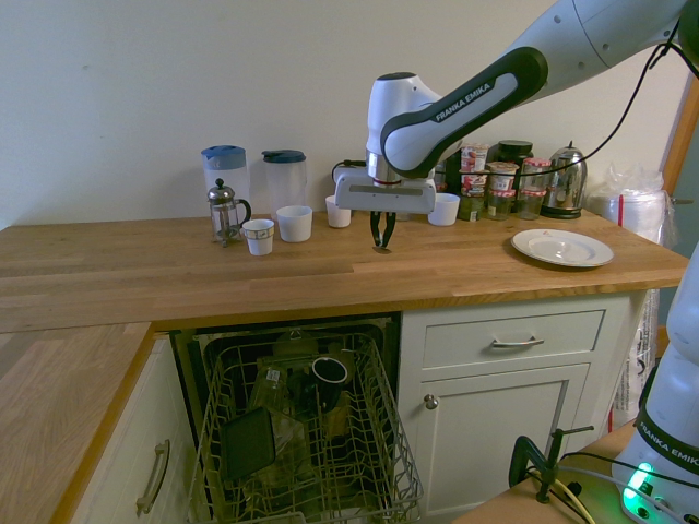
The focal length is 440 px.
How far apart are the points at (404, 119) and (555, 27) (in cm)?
21.8
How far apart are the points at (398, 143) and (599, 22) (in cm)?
28.0
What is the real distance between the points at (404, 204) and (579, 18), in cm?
41.7
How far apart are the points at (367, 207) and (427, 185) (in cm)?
12.6
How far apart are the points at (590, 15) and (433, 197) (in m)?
0.386
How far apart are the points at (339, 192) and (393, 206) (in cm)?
11.1
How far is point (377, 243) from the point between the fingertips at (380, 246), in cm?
1.8
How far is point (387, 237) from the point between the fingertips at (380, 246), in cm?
3.4
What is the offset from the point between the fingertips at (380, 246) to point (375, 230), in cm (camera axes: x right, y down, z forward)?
-1.4, -3.0, -3.3
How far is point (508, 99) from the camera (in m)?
0.569
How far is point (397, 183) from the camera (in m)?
0.828
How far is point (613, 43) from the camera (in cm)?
51.7
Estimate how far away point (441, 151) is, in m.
0.640
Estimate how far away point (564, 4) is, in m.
0.538
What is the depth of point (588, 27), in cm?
51.7
